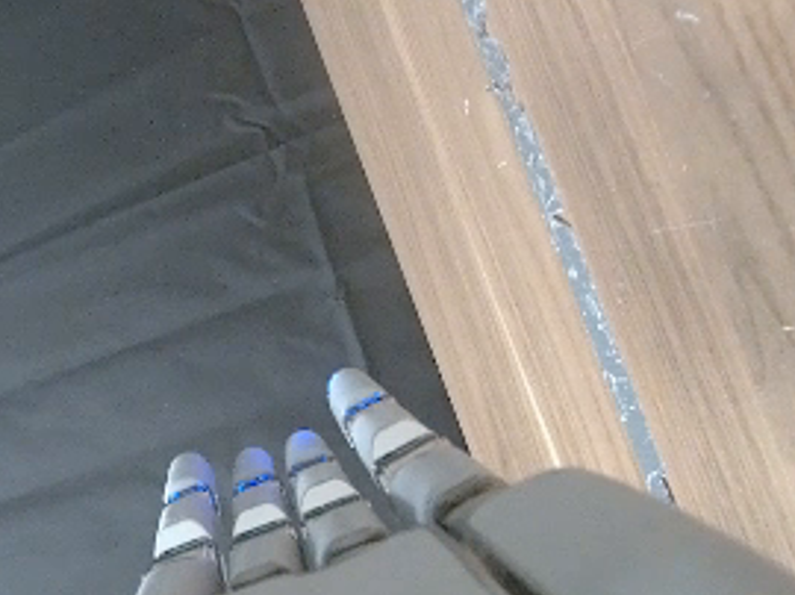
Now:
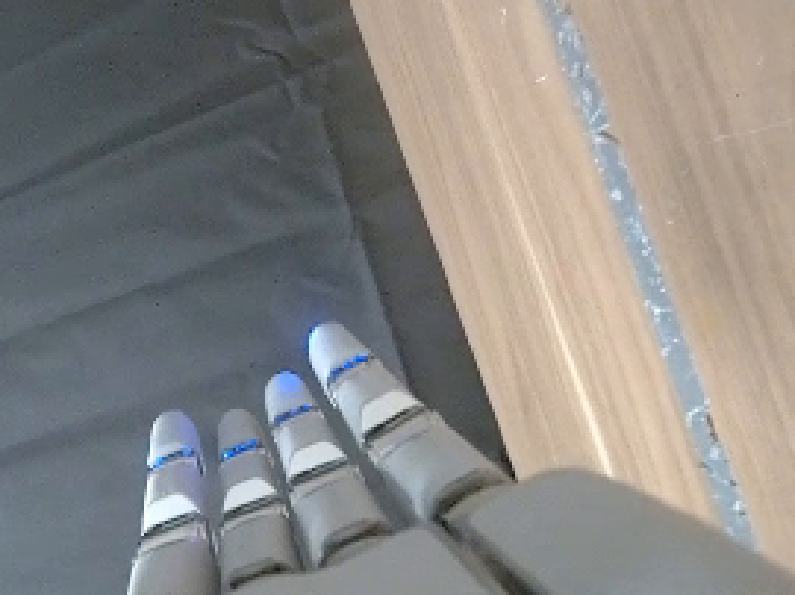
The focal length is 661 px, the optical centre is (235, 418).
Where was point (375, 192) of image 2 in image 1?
[356, 255]
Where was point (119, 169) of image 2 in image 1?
[111, 233]
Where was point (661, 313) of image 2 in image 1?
[617, 382]
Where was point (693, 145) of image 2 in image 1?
[635, 235]
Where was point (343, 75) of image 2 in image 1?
[324, 146]
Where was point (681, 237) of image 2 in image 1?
[631, 314]
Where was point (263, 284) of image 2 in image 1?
[250, 342]
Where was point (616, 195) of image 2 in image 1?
[573, 274]
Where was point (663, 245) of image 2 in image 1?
[616, 321]
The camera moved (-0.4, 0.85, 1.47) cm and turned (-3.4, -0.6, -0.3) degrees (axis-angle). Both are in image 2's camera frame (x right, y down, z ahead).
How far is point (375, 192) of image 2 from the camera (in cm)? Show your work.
Same point in image 1: (356, 255)
Lens distortion: small, but non-square pixels can throw off triangulation
Depth ~ 53.9 cm
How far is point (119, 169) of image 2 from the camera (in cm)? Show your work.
Same point in image 1: (111, 233)
Lens distortion: small, but non-square pixels can throw off triangulation
Depth ~ 54.6 cm
